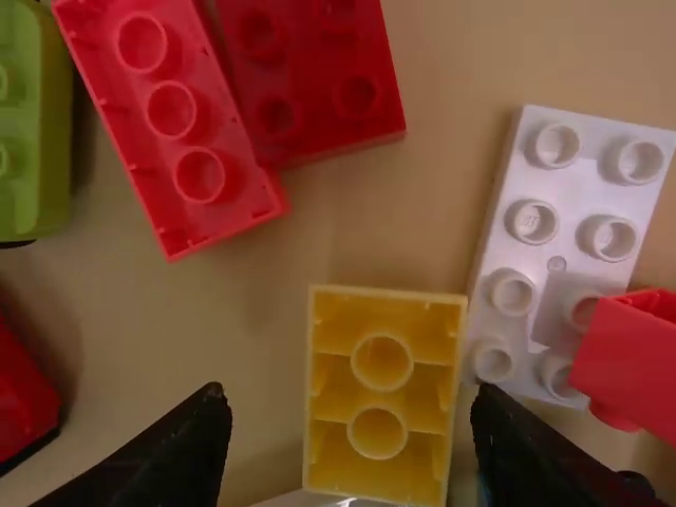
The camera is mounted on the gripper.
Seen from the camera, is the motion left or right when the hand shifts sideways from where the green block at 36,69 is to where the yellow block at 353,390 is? right
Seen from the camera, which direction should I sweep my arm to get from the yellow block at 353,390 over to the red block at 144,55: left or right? left
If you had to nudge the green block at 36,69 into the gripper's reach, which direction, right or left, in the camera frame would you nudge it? right
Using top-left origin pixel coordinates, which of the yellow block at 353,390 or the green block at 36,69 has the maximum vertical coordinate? the yellow block
